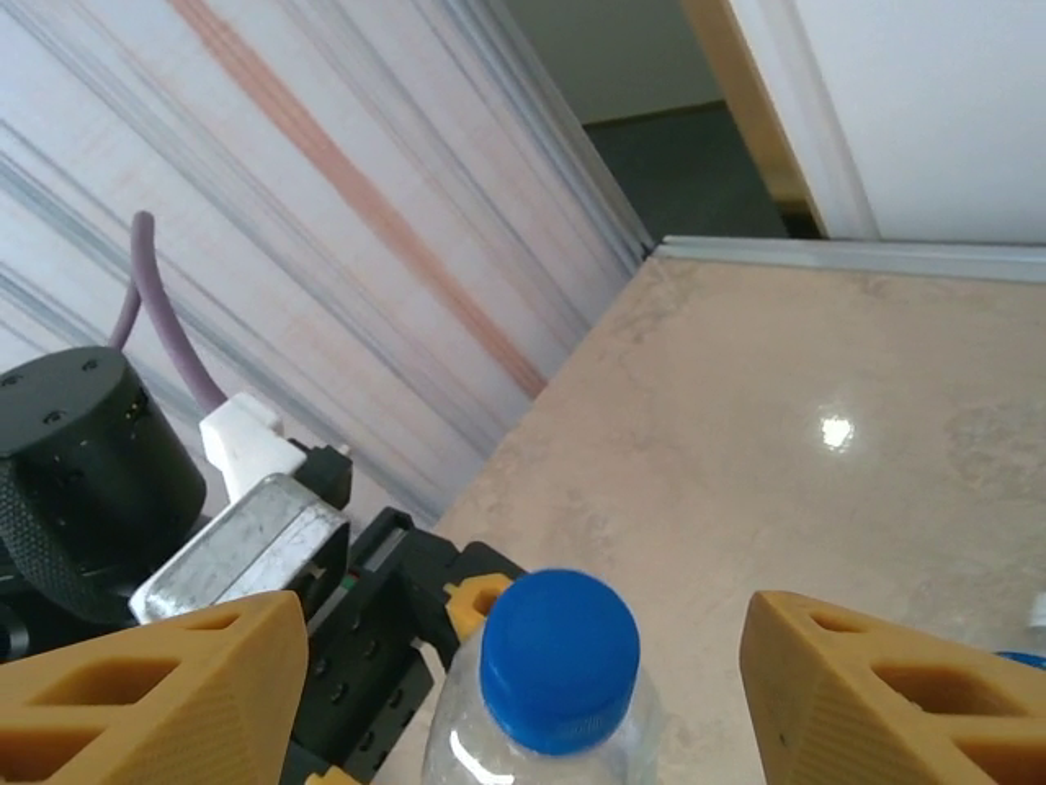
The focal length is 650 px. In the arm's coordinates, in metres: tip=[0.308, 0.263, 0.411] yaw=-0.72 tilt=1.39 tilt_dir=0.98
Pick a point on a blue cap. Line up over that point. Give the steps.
Blue cap: at (559, 654)
Spot straight below the gripper: below the picture
Error right in the picture ≈ -0.010 m
Error up in the picture ≈ 0.010 m
Picture right, in the arm's axes = (cos(yaw), sin(yaw)) = (cos(-0.72), sin(-0.72)) = (0.752, -0.659)
Picture up, in the arm's axes = (-sin(yaw), cos(yaw)) = (0.659, 0.752)
Move = error right · picture right + error up · picture up = -0.010 · (0.752, -0.659) + 0.010 · (0.659, 0.752) = (-0.001, 0.014) m
Goal = tip + move = (0.308, 0.263) + (-0.001, 0.014) = (0.307, 0.277) m
Length of the move = √((-0.001)² + 0.014²) = 0.014 m
Lined up before the move (within 0.02 m)? 0.014 < 0.02, so yes
